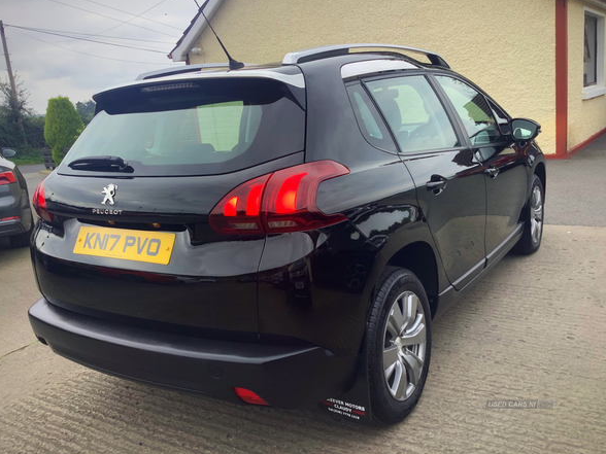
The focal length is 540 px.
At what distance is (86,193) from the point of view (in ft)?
7.62

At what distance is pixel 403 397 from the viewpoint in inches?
97.7

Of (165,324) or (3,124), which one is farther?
(3,124)

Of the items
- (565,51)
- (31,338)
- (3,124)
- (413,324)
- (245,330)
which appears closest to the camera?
(245,330)

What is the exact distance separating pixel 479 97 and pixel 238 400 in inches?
117

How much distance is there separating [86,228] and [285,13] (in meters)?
12.2

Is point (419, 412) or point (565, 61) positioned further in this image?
point (565, 61)

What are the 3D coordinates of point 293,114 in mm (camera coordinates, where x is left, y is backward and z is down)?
(39, -2136, -444)

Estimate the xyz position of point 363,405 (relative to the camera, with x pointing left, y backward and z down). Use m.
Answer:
(-0.25, -2.23, 0.73)

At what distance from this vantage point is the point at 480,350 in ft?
10.4

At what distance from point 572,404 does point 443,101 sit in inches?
71.4

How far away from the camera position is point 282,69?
2.31m

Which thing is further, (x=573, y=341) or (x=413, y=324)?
(x=573, y=341)

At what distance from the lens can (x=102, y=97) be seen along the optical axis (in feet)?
8.55

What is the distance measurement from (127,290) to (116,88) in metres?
1.01

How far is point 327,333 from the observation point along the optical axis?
2003 mm

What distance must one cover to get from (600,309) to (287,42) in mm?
11403

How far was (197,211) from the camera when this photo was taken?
2003 millimetres

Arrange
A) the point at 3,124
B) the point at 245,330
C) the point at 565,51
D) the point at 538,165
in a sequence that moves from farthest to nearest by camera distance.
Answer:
1. the point at 3,124
2. the point at 565,51
3. the point at 538,165
4. the point at 245,330

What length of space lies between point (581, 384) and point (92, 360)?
7.72 ft

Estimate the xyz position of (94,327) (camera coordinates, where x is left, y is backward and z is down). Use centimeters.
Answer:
(87, -226, 42)

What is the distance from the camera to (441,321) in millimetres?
3608

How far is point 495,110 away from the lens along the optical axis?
13.9 feet
